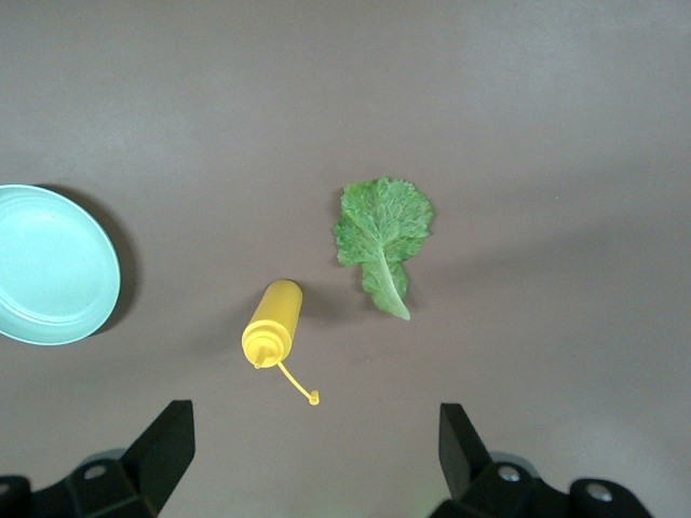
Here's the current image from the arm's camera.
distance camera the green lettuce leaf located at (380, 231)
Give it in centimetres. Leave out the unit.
49.1
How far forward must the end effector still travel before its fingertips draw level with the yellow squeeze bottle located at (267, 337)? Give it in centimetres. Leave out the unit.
22.0
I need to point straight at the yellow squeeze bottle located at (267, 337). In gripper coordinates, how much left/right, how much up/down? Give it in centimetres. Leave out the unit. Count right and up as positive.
[-6.2, -3.7]
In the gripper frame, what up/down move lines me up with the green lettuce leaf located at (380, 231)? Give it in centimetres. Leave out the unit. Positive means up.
5.6
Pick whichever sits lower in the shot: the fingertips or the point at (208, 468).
the point at (208, 468)
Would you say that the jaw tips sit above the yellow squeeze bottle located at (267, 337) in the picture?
no
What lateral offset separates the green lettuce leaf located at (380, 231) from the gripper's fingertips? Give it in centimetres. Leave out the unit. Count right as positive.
5.2
